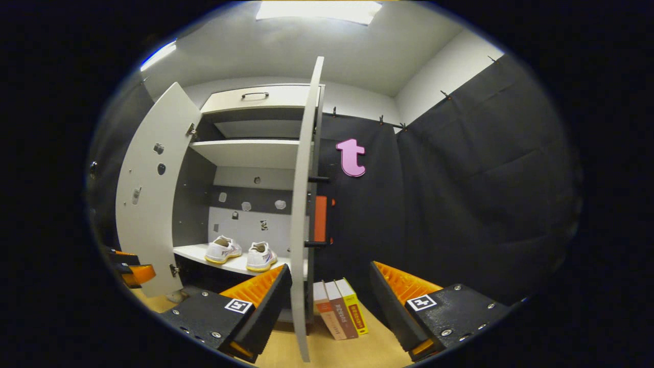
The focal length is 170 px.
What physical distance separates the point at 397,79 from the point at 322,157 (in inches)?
67.34

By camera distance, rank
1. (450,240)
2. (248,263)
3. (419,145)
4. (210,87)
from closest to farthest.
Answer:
(248,263) → (450,240) → (419,145) → (210,87)

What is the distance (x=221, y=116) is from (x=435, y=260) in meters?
1.233

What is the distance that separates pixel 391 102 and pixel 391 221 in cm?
177.8

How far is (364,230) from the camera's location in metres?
0.830

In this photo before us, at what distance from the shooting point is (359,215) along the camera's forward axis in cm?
85.3

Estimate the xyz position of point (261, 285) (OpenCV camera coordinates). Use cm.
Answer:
(-5.3, 8.7, 9.8)

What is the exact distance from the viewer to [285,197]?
745 mm

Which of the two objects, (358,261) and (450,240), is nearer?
(450,240)

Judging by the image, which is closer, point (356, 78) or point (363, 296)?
point (363, 296)

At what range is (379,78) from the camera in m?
1.522

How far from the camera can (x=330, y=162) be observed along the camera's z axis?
36.60 inches

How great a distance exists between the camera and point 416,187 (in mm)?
860

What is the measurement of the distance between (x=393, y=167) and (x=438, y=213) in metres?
0.425

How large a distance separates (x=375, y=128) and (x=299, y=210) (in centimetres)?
107.5

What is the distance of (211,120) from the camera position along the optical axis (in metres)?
0.517

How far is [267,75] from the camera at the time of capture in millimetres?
1523

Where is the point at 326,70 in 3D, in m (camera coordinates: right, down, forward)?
(-0.019, -1.607, 1.478)

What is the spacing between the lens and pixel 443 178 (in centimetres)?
67.6

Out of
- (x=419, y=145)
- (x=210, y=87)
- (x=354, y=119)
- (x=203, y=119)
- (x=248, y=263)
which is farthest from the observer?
(x=210, y=87)

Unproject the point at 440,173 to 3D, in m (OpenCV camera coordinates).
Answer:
(0.588, -0.090, 0.701)

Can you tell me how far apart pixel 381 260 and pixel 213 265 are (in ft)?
2.614
